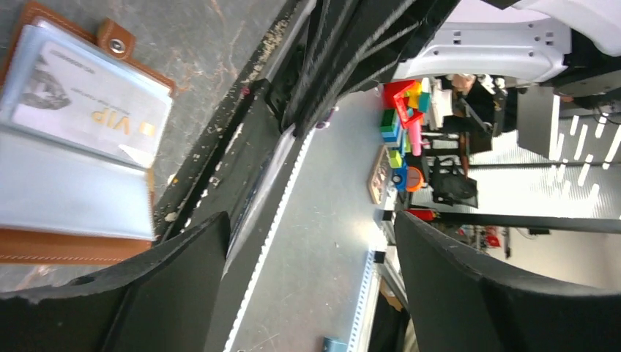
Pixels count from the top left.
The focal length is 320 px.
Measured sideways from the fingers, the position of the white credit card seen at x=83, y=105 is 6.0 in left.
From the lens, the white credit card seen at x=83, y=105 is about 8.2 in away.
